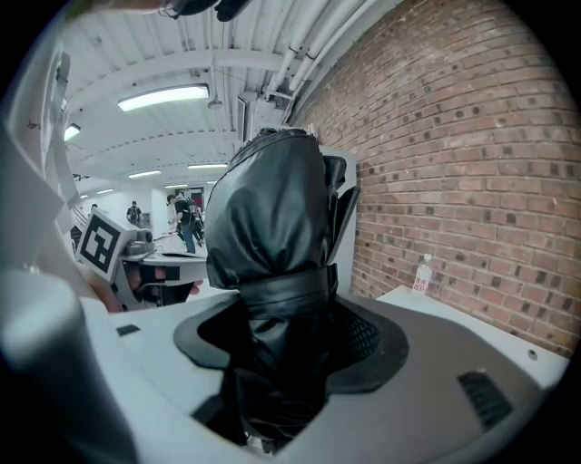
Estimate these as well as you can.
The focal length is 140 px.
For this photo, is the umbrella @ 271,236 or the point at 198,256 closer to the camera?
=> Weighing the umbrella @ 271,236 against the point at 198,256 for camera distance, the nearer is the umbrella @ 271,236.
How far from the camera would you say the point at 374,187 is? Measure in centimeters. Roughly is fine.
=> From the lens, the point at 374,187 is about 74 cm away.
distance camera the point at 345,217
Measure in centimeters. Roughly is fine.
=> In this image, the depth of the point at 345,217 is roughly 10 cm.
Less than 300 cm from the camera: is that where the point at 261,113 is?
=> yes
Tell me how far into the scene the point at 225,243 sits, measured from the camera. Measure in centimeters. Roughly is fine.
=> The distance between the lens and the point at 225,243 is 9 cm.
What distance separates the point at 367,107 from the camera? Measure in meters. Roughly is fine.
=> In this image, the depth of the point at 367,107 is roughly 0.65 m.
